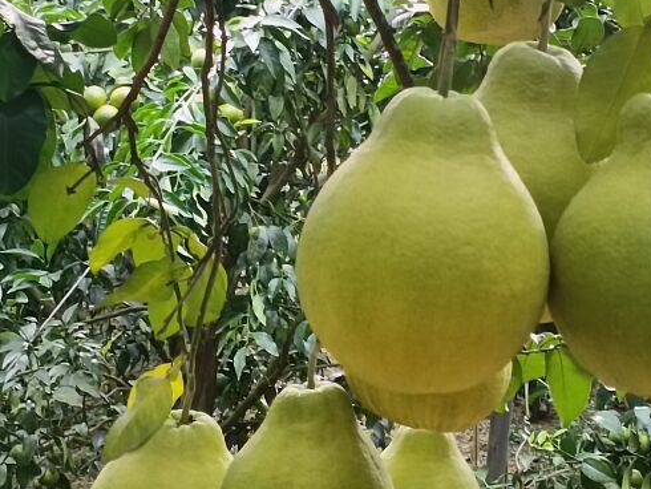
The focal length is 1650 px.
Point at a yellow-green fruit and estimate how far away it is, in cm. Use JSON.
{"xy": [424, 250], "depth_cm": 96.5}
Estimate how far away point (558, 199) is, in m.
1.10
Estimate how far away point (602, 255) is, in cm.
99.3
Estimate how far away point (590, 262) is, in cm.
99.7
